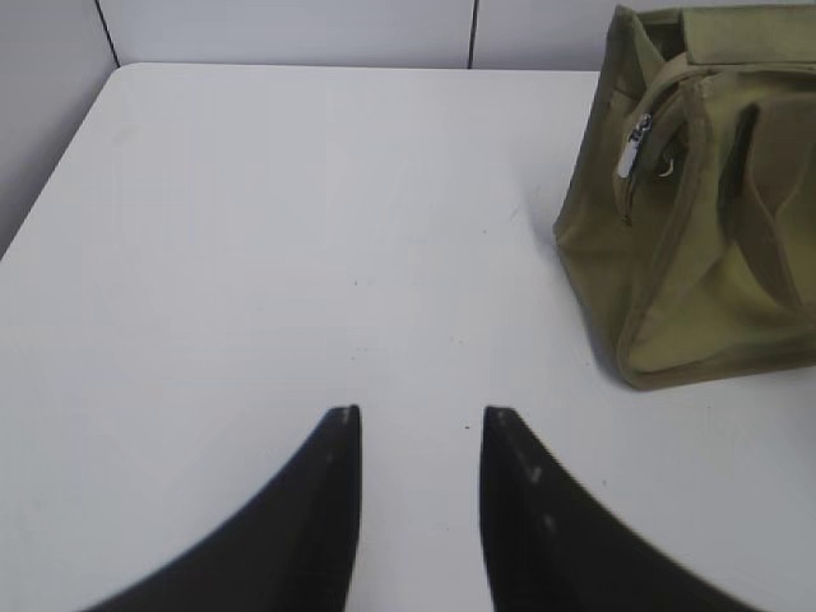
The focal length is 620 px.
Relative to my fingers, the zipper at <635, 144> is on my right.
Along the tool axis, the zipper at <635, 144> sits beyond the tool tip by 27 cm.
